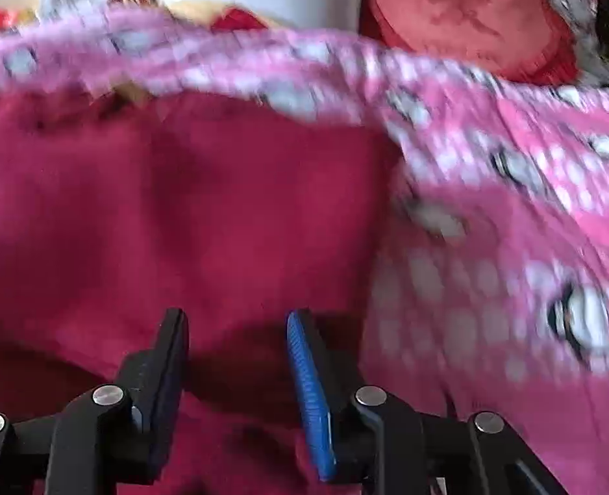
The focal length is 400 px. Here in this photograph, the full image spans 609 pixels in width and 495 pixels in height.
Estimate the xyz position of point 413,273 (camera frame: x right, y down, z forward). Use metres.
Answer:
(0.052, 0.012, 0.184)

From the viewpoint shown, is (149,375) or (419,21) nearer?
(149,375)

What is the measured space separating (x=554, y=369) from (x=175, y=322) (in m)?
0.173

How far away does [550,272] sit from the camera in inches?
7.49

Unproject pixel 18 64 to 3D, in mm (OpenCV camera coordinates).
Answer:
(-274, -178, 286)

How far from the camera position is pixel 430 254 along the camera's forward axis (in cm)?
19.2

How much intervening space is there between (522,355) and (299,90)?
8.58 inches

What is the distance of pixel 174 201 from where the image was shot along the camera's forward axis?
165mm

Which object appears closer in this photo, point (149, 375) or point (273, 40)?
point (149, 375)

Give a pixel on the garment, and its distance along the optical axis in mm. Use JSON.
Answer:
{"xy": [126, 210], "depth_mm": 162}

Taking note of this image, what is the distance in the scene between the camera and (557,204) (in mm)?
254

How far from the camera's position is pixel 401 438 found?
0.069 meters

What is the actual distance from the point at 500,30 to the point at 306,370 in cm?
66.0

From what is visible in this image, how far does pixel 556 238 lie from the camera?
21.6cm

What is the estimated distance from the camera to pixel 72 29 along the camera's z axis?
34.3cm

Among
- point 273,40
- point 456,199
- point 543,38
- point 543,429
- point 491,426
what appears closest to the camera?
point 491,426

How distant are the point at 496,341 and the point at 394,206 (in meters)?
0.092

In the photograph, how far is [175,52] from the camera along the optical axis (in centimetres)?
34.8
